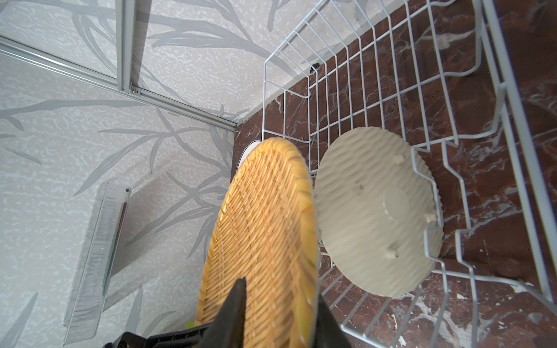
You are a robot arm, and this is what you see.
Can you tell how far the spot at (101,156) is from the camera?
about 61.3 cm
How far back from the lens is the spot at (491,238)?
about 21.4 cm
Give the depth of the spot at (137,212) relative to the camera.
about 65.4 cm
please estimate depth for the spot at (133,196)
about 65.2 cm
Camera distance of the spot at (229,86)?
about 63.8 cm
